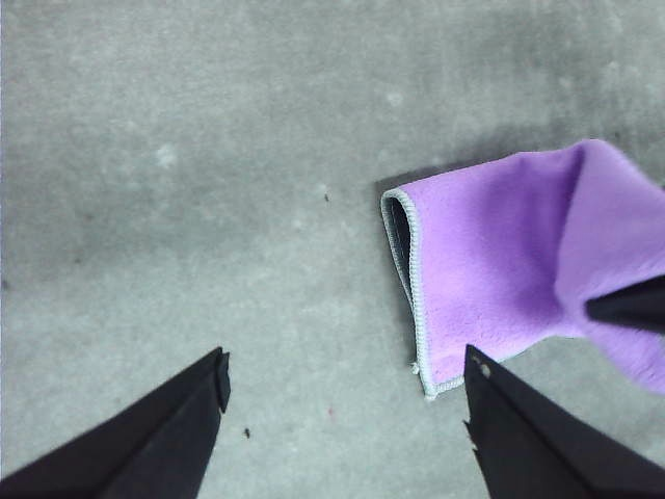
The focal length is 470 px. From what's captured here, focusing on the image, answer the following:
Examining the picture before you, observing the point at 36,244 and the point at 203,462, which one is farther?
the point at 36,244

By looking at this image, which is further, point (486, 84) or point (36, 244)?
point (486, 84)

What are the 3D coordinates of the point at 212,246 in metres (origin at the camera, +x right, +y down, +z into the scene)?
(-0.066, -0.001, 0.232)

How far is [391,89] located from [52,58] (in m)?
0.167

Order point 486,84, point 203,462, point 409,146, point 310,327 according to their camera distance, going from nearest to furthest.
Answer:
point 203,462 < point 310,327 < point 409,146 < point 486,84

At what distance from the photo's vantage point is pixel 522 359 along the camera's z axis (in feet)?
0.980

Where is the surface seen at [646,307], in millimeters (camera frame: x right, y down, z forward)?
(125, 24, 197)

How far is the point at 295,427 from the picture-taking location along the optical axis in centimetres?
24.5

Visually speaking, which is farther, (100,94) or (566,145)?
(566,145)

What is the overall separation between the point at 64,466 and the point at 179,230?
0.535 ft

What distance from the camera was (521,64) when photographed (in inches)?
11.95

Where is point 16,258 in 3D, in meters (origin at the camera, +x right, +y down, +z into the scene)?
(-0.141, 0.004, 0.202)

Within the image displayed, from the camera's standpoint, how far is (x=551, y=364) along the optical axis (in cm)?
30.7

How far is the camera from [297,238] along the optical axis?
0.247 m

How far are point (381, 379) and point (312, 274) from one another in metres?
0.071

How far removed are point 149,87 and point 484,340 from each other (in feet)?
0.722

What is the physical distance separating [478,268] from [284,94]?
0.144 meters

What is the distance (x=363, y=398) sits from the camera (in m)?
0.258

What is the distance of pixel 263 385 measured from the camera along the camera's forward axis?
0.239 m

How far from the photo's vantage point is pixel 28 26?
0.206 metres

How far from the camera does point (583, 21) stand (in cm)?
32.4

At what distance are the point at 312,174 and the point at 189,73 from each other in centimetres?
7.6

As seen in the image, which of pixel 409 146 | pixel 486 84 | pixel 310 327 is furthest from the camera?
pixel 486 84
